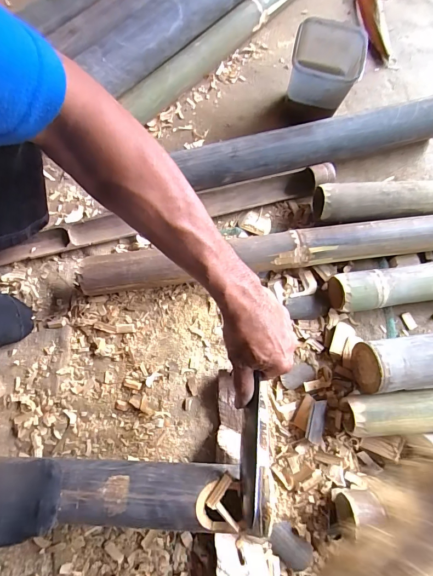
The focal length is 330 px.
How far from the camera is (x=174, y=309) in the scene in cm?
54.8

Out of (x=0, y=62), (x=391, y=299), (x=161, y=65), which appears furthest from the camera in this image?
(x=161, y=65)

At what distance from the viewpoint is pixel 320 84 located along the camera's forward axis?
0.53 meters

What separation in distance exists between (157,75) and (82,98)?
400 mm

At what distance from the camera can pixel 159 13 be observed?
0.55m

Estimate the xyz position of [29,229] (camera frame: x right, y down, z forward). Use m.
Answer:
(-0.286, -0.089, 0.500)

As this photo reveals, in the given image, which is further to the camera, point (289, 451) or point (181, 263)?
point (289, 451)

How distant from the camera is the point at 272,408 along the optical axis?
511mm

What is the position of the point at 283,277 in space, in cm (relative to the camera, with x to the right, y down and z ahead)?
(11.0, -1.6, 55.3)

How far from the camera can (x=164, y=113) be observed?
0.63m

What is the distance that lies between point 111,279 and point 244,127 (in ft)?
1.25

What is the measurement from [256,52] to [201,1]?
0.443 feet

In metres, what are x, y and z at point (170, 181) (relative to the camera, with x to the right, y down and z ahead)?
(-0.042, -0.095, 0.298)

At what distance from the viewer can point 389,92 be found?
2.086 feet

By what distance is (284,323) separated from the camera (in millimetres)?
387

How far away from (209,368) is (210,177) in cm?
30.9

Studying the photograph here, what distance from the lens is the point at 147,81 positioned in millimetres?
579

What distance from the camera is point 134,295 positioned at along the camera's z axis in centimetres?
55.3

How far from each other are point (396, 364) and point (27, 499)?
48.2 cm

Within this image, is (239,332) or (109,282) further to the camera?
(109,282)

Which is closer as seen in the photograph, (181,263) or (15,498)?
(181,263)

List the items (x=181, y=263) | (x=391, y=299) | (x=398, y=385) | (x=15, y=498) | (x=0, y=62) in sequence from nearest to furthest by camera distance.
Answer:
(x=0, y=62)
(x=181, y=263)
(x=15, y=498)
(x=398, y=385)
(x=391, y=299)

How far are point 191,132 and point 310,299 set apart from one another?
38.0cm
